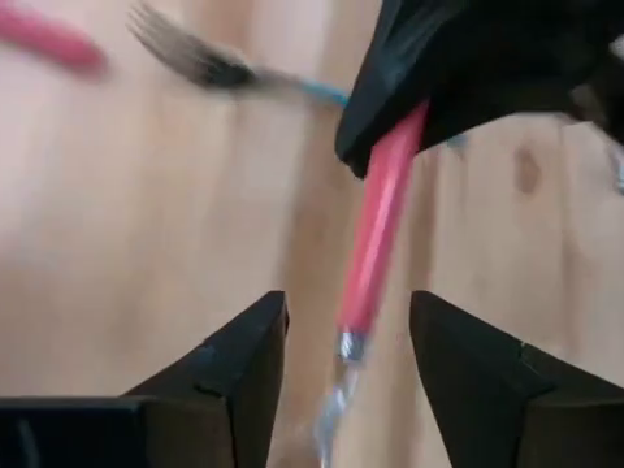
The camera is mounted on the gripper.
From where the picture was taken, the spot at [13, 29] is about 220 mm away.
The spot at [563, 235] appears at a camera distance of 268 mm.
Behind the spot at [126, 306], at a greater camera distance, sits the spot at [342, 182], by 45 mm.
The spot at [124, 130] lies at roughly 224 mm from the camera.
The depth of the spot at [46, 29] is 222 mm.
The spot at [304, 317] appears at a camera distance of 216 mm.
